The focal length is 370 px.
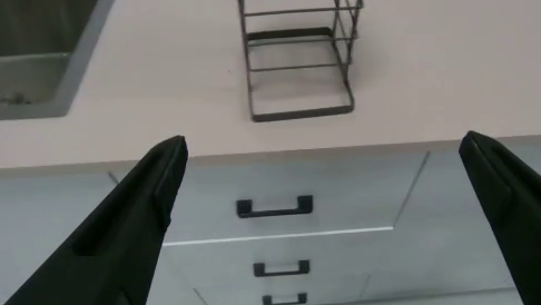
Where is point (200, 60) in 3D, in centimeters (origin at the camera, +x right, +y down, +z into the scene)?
(-8.6, -11.5, 47.4)

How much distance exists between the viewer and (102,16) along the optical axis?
57.6 centimetres

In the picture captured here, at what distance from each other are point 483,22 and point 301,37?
0.892 ft

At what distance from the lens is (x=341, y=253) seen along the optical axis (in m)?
0.566

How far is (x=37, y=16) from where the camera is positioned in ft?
2.387

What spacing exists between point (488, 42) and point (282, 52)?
28.0 centimetres

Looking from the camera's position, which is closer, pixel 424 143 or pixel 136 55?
pixel 424 143

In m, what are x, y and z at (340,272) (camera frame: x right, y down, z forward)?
(0.122, 0.210, 0.628)

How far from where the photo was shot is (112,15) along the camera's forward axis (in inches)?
22.51

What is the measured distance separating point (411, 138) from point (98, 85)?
36.3cm

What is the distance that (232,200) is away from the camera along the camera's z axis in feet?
1.432

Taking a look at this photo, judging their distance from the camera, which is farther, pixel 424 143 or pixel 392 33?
pixel 392 33

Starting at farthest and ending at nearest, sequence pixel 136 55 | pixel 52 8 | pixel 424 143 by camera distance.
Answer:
1. pixel 52 8
2. pixel 136 55
3. pixel 424 143

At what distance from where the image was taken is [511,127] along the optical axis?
0.369 metres

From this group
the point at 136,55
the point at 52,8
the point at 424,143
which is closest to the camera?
the point at 424,143

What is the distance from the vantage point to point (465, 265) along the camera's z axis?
0.632 meters

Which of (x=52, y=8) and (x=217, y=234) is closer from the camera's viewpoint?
(x=217, y=234)

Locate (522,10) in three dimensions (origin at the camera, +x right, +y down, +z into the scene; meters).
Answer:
(0.385, -0.217, 0.536)

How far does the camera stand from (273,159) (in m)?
0.365

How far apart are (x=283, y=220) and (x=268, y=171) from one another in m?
0.112

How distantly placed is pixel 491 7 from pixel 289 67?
356 mm

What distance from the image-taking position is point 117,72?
18.50 inches

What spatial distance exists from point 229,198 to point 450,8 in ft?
1.436
